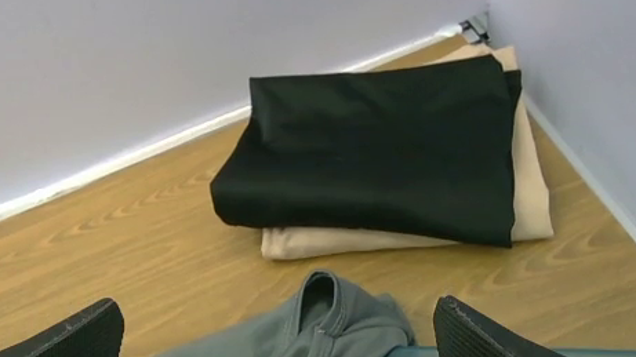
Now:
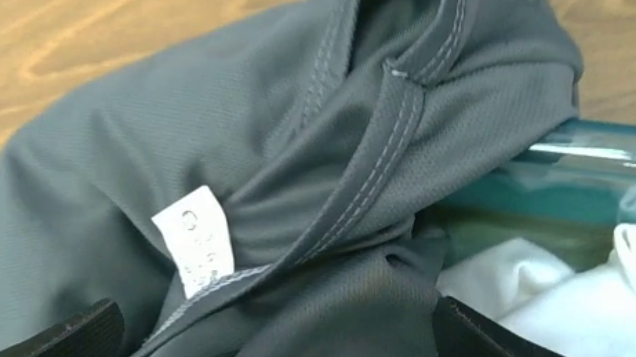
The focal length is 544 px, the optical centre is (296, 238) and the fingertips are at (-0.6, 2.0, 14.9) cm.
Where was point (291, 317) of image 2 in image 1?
out of view
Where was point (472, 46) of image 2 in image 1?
[353, 320]
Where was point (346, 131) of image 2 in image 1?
out of view
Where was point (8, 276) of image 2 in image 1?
out of view
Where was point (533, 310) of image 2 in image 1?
out of view
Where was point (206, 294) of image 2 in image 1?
out of view
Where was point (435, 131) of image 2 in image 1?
[339, 355]
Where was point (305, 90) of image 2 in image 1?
[279, 343]
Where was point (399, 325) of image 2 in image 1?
out of view
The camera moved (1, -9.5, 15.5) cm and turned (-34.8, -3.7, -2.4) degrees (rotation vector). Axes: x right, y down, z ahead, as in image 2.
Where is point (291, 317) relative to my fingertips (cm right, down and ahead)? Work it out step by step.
Match in image 1: out of view, so can't triangulate
Estimated depth ≈ 15.1 cm
Right of the camera = (x - centre x) × depth / focal length = (291 - 296) × 15.1 / 544 = -0.1 cm
Down from the camera = (y - centre y) × depth / focal length = (317 - 238) × 15.1 / 544 = 2.2 cm
Offset = (right, down, depth) - fingertips = (-0.1, 2.2, 15.1) - (-0.6, 2.0, 14.9) = (0.5, 0.2, 0.2) cm
Between the fingers? yes
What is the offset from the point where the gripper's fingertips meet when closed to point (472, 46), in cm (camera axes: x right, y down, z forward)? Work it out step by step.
Match in image 1: (353, 320)
Lens distortion: small
Corrected for the turn = (353, 320) rotated by (34.8, 3.7, 2.4) degrees = (401, -27)
Parallax in y = -27 - 46 = -73 px
Pixels from centre = -27 - 238 = -265 px
Depth = (focal length × move down - pixels from centre × move ahead) / parallax = (544 × (-9.5) - (-265) × 15.5) / (-73) = (-5168 - (-4107.5)) / (-73) = -1060.5 / (-73) = 14.5 cm
Right of the camera = (x - centre x) × depth / focal length = (472 - 296) × 14.5 / 544 = 4.7 cm
Down from the camera = (y - centre y) × depth / focal length = (46 - 238) × 14.5 / 544 = -5.1 cm
Offset = (right, down, depth) - fingertips = (4.7, -5.1, 14.5) - (-0.6, 2.0, 14.9) = (5.3, -7.1, -0.4) cm
Between the fingers? no
